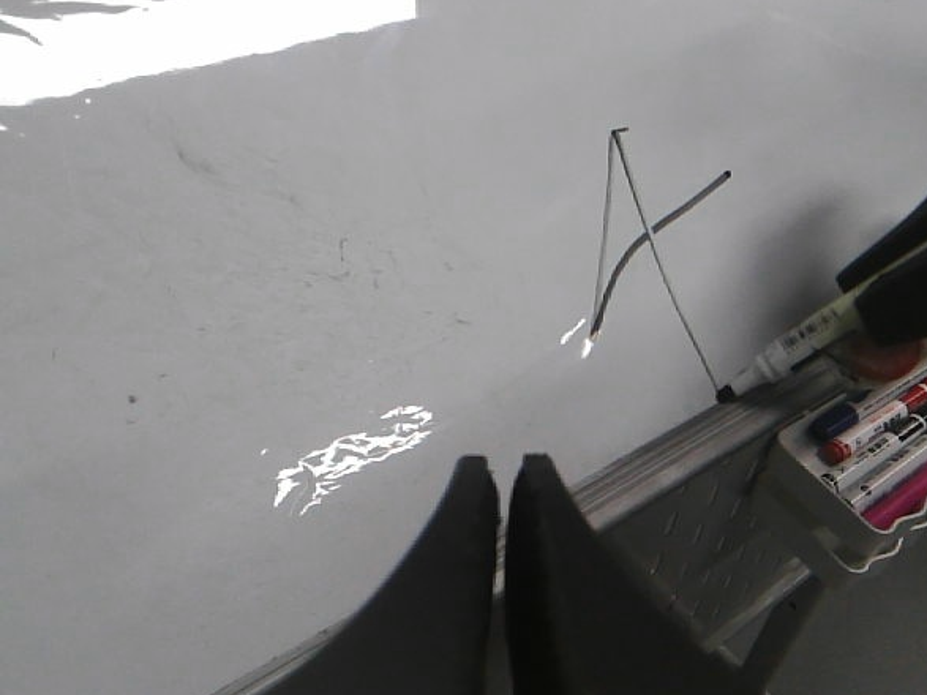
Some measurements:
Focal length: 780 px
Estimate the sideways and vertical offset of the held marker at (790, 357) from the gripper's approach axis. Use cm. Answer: 12.1 cm right, then 6.8 cm down.
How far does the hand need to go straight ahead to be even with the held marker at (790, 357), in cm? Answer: Around 19.6 cm.
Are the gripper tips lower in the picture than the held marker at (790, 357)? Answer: Yes.
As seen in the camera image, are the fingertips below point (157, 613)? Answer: No.
